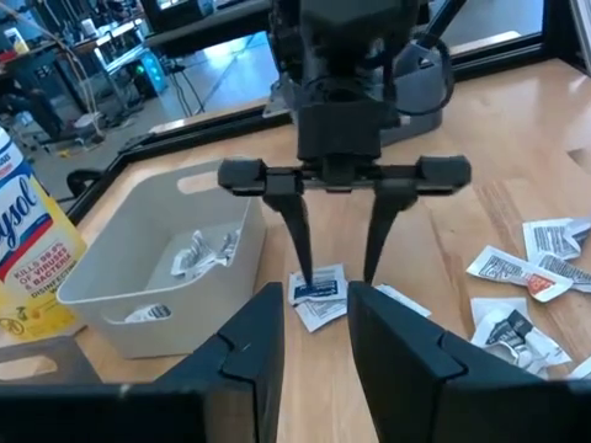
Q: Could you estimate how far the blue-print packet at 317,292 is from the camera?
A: 13.2 in
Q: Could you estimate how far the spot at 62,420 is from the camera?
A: 1.4 in
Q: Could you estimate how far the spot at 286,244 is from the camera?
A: 16.1 in
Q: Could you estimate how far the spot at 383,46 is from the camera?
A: 10.6 in
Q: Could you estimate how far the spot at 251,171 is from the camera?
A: 11.7 in
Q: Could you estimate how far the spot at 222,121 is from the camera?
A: 29.1 in
